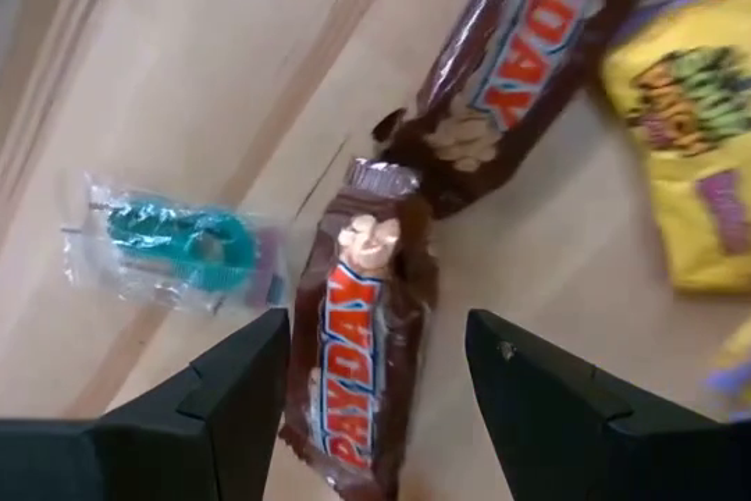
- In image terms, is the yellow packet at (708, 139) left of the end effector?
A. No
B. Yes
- A.
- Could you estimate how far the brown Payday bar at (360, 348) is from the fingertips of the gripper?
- 0.011 meters
